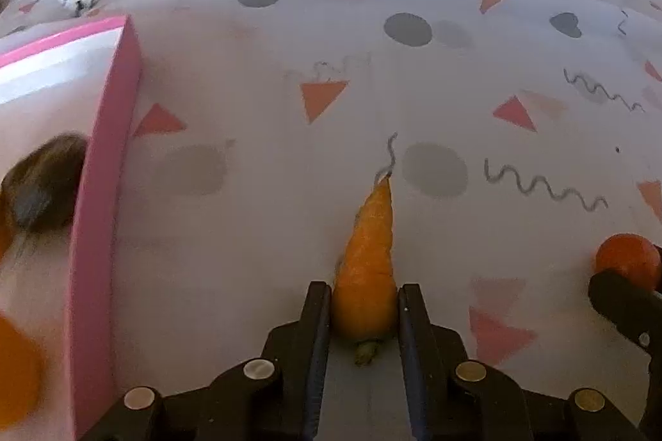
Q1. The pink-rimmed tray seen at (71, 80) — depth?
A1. 173 millimeters.

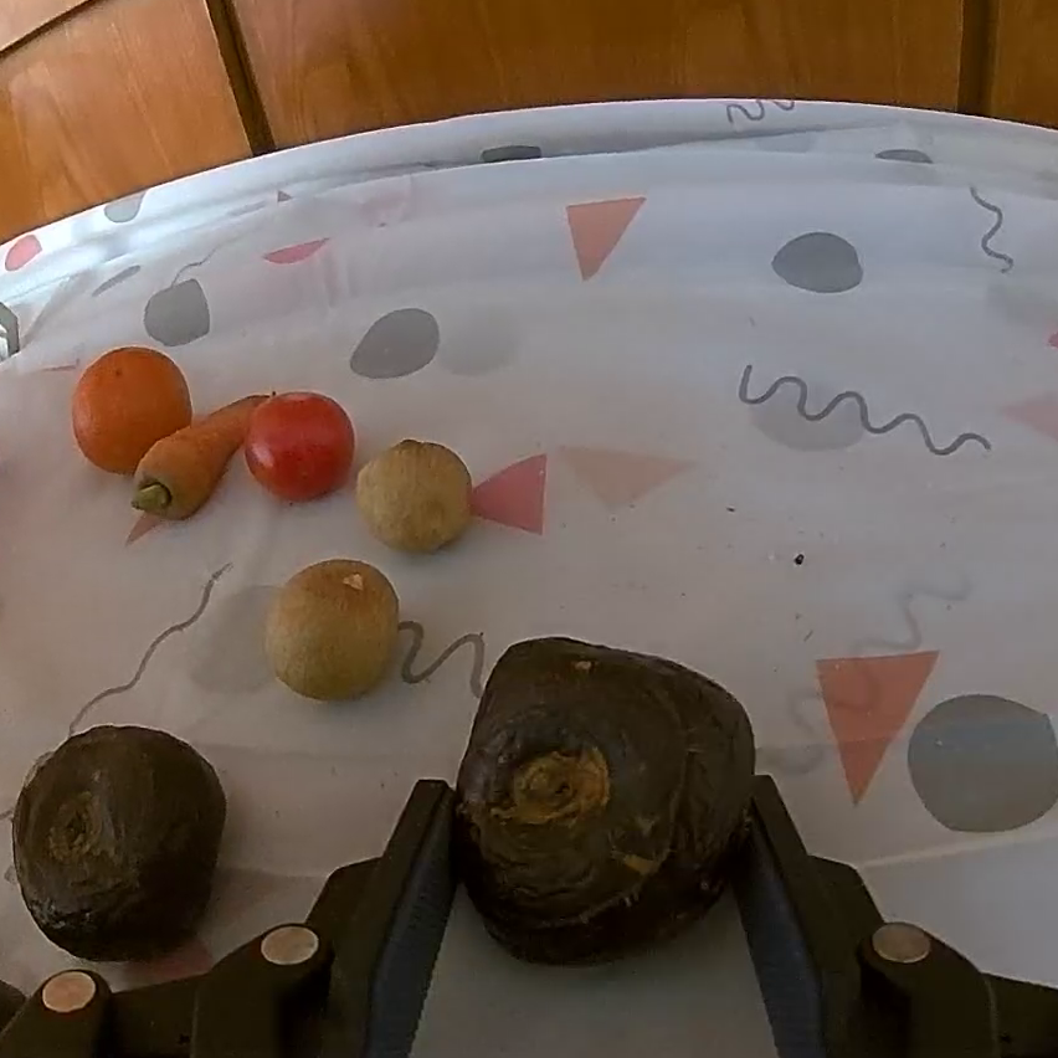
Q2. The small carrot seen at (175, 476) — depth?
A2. 180 millimeters.

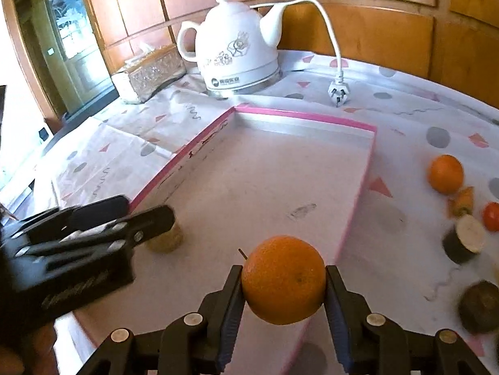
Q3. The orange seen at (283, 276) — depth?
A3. 100 millimeters.

